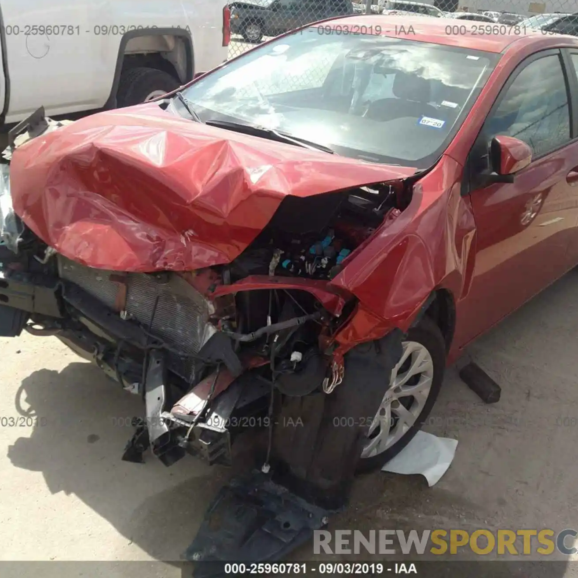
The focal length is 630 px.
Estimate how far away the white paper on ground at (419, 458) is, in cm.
299.4
